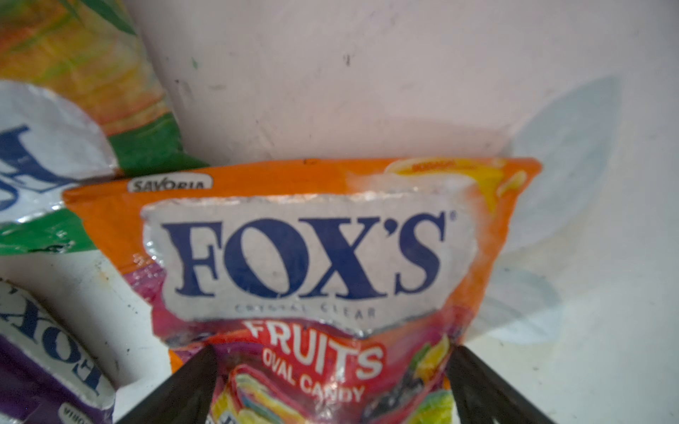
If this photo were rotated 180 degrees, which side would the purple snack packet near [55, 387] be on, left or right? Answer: Right
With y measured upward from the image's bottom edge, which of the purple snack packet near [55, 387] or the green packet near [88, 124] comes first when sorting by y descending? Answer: The green packet
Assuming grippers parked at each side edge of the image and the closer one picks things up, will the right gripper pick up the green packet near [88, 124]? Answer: No
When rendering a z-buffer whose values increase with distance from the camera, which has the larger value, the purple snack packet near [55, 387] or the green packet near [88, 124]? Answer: The purple snack packet
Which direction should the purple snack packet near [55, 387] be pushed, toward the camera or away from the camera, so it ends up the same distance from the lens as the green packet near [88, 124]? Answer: Toward the camera
